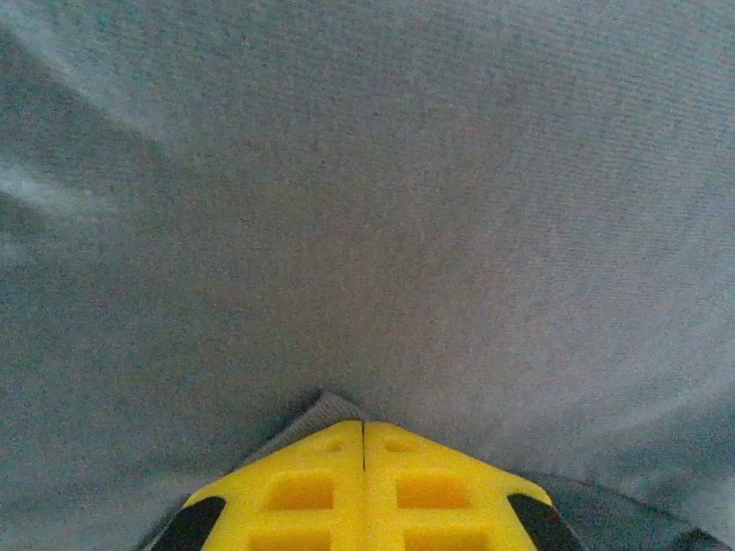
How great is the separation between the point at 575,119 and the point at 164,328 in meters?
0.083

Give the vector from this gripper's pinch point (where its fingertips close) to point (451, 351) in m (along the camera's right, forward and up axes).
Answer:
(0.020, 0.010, 0.018)

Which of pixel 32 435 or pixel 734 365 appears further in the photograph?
pixel 734 365

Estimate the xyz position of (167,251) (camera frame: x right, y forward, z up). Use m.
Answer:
(-0.032, 0.074, 0.004)

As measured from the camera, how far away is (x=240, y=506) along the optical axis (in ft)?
0.200

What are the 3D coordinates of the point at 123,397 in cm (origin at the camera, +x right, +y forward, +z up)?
(-4.6, 8.7, -2.3)

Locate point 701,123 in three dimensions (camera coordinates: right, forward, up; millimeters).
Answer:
(67, 88, 30)

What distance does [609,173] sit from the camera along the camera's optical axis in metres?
0.088

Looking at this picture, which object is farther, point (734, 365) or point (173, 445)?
point (734, 365)

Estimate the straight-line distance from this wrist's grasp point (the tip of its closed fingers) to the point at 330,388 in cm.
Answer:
1.4

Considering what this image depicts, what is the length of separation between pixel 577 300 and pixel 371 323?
0.162ft

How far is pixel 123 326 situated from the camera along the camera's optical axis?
79 millimetres

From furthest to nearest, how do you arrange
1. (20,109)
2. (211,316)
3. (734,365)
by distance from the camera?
(734,365) → (211,316) → (20,109)

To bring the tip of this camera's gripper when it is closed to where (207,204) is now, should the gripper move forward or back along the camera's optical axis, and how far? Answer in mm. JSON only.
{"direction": "back", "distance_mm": 21}

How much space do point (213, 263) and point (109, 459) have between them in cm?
5.2

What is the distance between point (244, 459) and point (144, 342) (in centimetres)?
3.8

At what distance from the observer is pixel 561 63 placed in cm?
7.5

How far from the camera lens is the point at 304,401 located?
3.88 inches

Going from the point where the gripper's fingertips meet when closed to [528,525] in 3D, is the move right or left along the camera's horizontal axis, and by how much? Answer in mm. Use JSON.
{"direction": "right", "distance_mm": 20}

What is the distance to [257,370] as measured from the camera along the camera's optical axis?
91mm

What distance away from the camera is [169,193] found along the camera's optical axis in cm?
7.0

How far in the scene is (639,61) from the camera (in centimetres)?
7.8

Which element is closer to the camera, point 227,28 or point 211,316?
point 227,28

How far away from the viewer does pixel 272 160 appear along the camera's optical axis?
0.234ft

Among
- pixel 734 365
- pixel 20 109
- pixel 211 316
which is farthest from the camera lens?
pixel 734 365

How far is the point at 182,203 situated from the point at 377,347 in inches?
1.90

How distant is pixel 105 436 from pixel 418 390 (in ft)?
0.221
